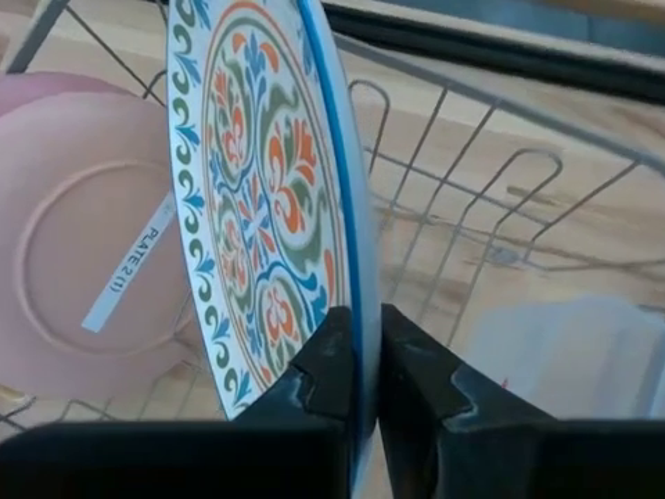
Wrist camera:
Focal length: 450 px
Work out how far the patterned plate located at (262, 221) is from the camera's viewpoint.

16.3 cm

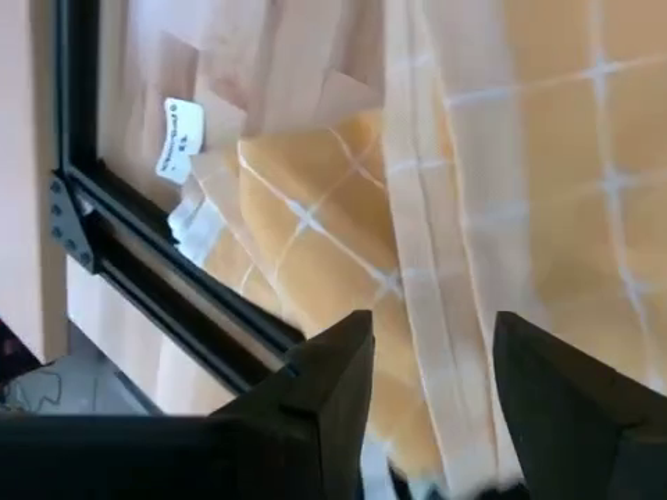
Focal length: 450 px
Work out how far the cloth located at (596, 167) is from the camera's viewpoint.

14.0 cm

